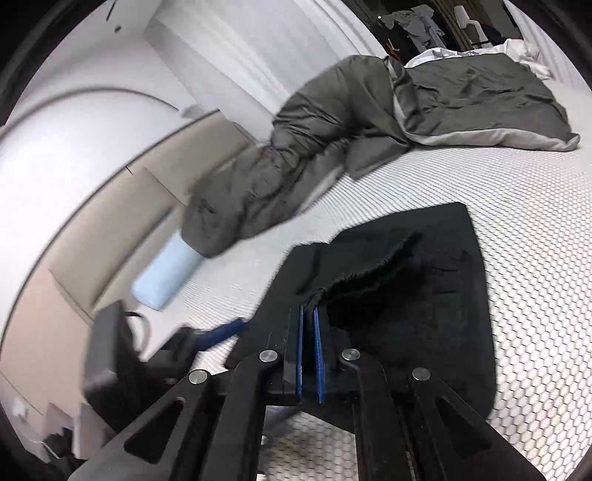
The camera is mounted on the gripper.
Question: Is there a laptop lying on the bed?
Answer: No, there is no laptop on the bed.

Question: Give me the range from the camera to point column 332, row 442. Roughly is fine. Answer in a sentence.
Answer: Measured from the camera, point column 332, row 442 is 6 inches away.

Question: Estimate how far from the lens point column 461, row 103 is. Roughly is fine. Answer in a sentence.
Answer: The distance from the camera to point column 461, row 103 is 16 inches.

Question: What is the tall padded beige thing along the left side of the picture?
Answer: The bed's headboard

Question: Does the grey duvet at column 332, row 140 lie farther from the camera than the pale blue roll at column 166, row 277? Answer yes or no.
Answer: No.

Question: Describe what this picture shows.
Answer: A robot gripper reaches toward a piece of black fabric on a bed with a white honeycomb-patterned surface, with bunched-up grey bedding behind it.

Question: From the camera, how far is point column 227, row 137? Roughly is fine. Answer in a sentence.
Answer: The distance from the camera to point column 227, row 137 comes out to 69 inches.

